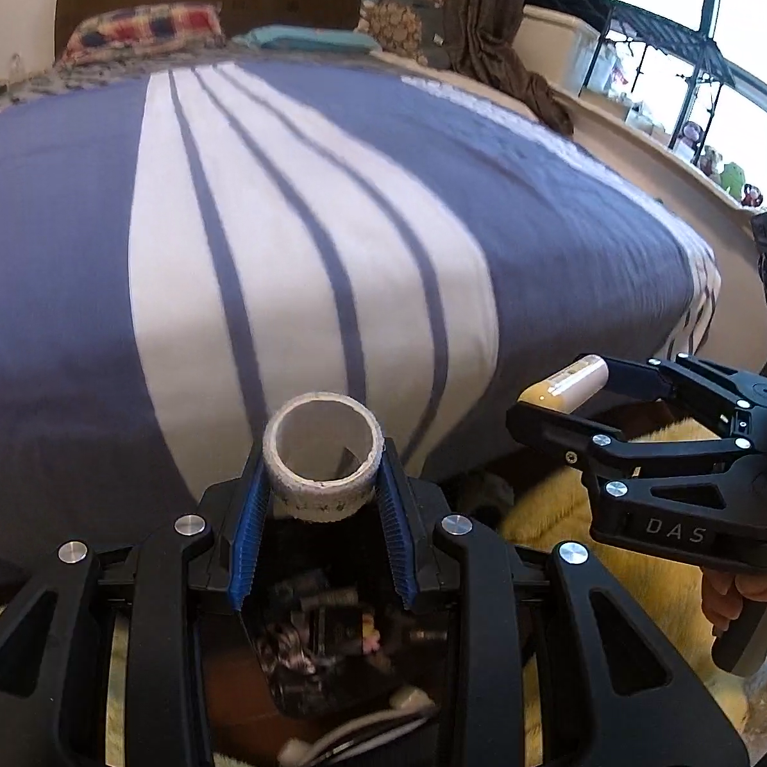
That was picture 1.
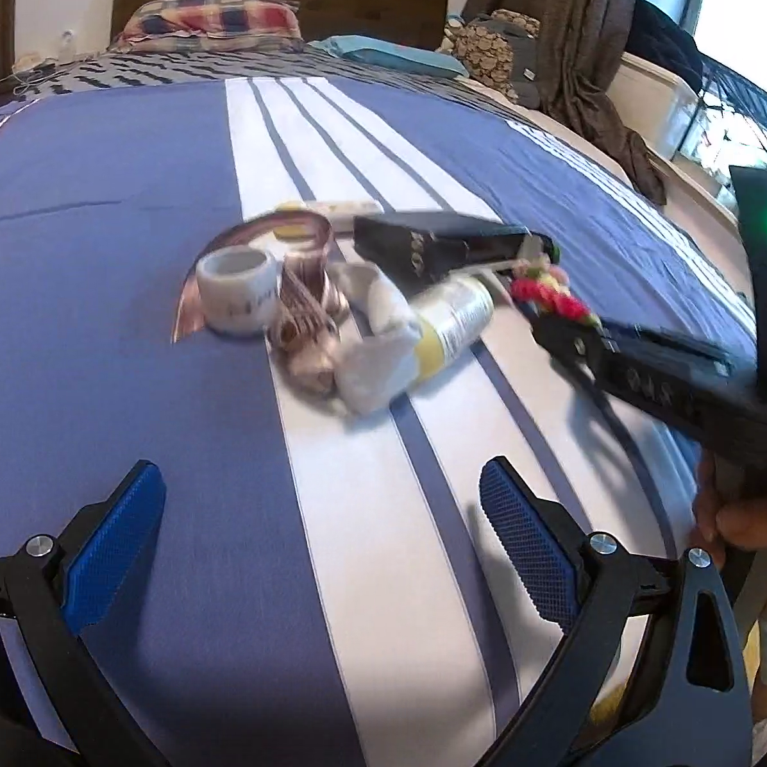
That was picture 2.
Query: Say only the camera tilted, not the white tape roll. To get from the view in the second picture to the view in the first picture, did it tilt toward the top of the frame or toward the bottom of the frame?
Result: toward the top of the frame
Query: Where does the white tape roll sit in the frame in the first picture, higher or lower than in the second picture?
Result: lower
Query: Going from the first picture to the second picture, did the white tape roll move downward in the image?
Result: no
